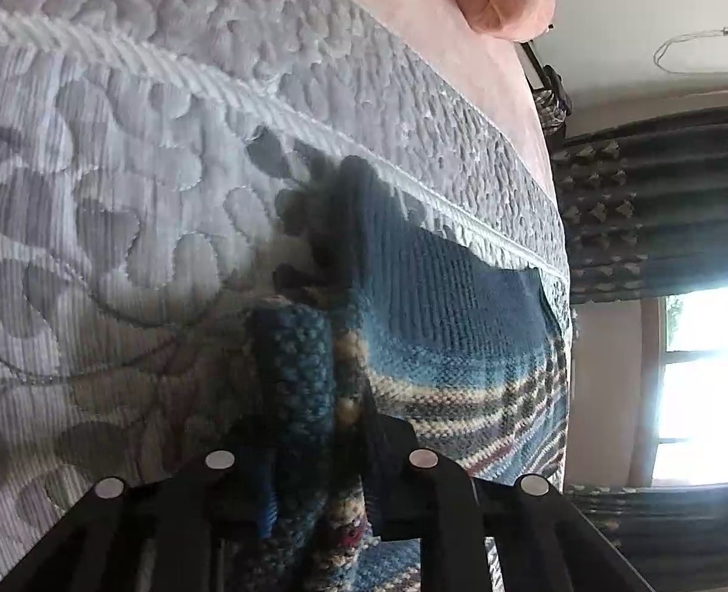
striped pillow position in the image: No striped pillow visible
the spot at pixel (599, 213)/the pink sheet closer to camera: The pink sheet
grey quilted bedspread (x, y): (39, 199)
